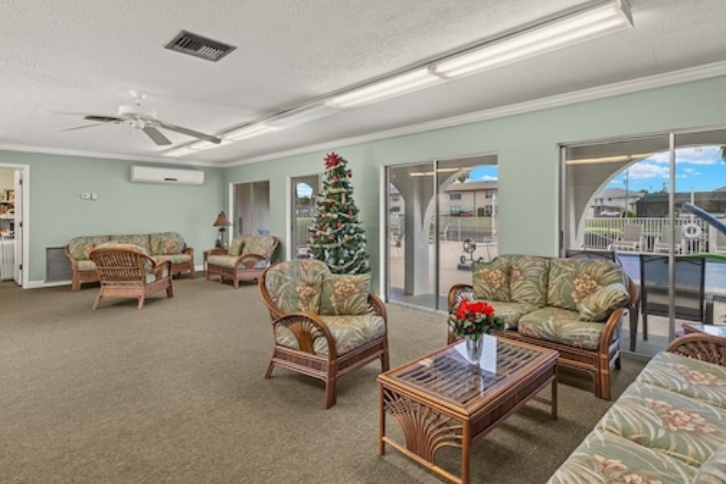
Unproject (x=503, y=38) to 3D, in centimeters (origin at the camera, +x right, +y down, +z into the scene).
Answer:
(95, -138, 256)

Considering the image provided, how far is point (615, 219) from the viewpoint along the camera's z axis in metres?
3.93

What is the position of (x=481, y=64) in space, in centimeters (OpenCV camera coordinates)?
(91, -137, 291)

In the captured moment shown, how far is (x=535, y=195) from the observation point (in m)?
4.31

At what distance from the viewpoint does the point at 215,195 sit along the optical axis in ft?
31.8

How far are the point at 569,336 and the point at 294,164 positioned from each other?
578 cm

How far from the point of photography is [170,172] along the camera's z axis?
868 cm

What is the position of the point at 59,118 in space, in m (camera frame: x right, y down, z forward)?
(-3.88, -1.60, 5.10)

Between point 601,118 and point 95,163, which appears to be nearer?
point 601,118

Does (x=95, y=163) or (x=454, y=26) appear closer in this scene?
(x=454, y=26)

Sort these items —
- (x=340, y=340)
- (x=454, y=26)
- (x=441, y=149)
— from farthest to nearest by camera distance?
(x=441, y=149), (x=340, y=340), (x=454, y=26)

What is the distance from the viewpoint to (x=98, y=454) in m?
2.37

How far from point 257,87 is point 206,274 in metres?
5.40

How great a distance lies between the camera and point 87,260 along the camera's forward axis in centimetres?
736

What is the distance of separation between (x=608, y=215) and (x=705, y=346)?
1794 mm

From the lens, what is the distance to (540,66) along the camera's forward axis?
319 centimetres

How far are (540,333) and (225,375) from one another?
262 cm

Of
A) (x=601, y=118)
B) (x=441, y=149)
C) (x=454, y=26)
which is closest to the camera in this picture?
(x=454, y=26)

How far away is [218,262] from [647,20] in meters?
7.22

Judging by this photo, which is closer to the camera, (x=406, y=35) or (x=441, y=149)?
(x=406, y=35)

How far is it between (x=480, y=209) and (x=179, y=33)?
3.74 m

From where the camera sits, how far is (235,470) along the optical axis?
87.1 inches

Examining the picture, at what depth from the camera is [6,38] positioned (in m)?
2.72
